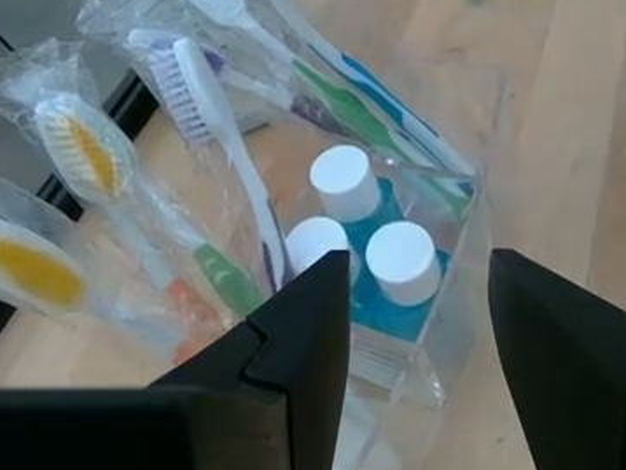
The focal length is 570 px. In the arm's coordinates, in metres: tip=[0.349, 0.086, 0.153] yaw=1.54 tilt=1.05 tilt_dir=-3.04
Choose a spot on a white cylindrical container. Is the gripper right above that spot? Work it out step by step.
White cylindrical container: at (401, 254)
Going straight down, the gripper lands at: (477, 457)
Gap right in the picture ≈ -0.012 m
Gap up in the picture ≈ 0.040 m
Picture right, in the arm's axes = (cos(yaw), sin(yaw)) = (cos(1.54), sin(1.54)) = (0.031, 1.000)
Picture up, in the arm's axes = (-sin(yaw), cos(yaw)) = (-1.000, 0.031)
Move = gap right * picture right + gap up * picture up = -0.012 * (0.031, 1.000) + 0.040 * (-1.000, 0.031) = (-0.040, -0.011) m
Goal = tip + move = (0.349, 0.086) + (-0.040, -0.011) = (0.309, 0.075) m
Length of the move = sqrt((-0.040)^2 + (-0.011)^2) = 0.041 m
Lined up (within 0.02 m)? 0.041 >= 0.02, so no
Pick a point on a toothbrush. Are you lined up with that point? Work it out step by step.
Toothbrush: at (191, 93)
Going straight down, the gripper lands at: (477, 457)
Gap right in the picture ≈ -0.063 m
Gap up in the picture ≈ 0.067 m
Picture right, in the arm's axes = (cos(yaw), sin(yaw)) = (cos(1.54), sin(1.54)) = (0.031, 1.000)
Picture up, in the arm's axes = (-sin(yaw), cos(yaw)) = (-1.000, 0.031)
Move = gap right * picture right + gap up * picture up = -0.063 * (0.031, 1.000) + 0.067 * (-1.000, 0.031) = (-0.069, -0.061) m
Goal = tip + move = (0.349, 0.086) + (-0.069, -0.061) = (0.280, 0.025) m
Length of the move = sqrt((-0.069)^2 + (-0.061)^2) = 0.092 m
Lined up (within 0.02 m)? 0.092 >= 0.02, so no
